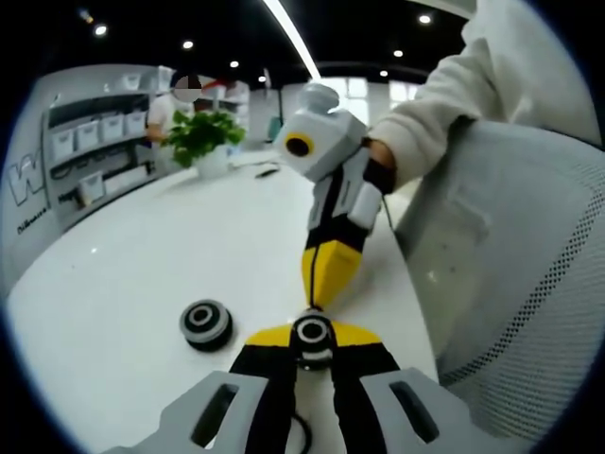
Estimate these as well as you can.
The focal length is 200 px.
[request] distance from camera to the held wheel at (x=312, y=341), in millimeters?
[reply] 114 mm.
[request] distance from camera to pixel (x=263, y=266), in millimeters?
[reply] 218 mm.
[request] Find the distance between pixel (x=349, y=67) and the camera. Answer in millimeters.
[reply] 3748 mm.
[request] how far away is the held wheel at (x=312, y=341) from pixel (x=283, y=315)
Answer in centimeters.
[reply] 4.9 cm.
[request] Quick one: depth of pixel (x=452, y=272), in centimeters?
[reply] 17.1 cm.
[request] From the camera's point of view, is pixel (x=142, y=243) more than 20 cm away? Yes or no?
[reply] Yes.
